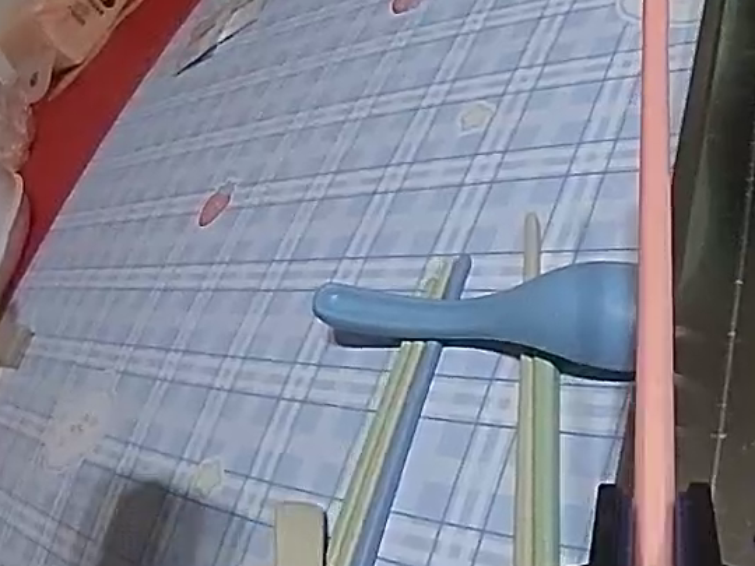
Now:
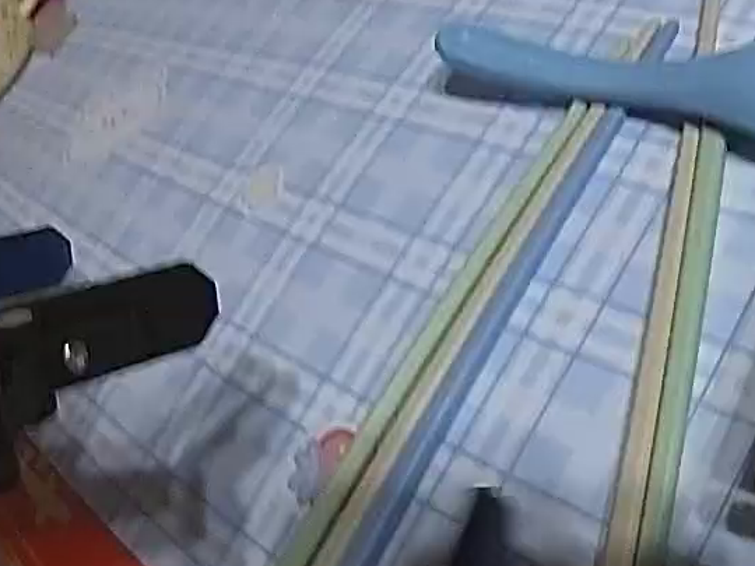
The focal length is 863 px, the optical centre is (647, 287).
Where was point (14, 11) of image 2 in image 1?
out of view
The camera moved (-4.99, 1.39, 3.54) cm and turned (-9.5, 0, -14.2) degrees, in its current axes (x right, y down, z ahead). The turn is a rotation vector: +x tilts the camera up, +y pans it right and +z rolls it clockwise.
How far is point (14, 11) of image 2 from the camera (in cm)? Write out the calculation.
In image 1: out of view, so can't triangulate
Depth ~ 39.7 cm
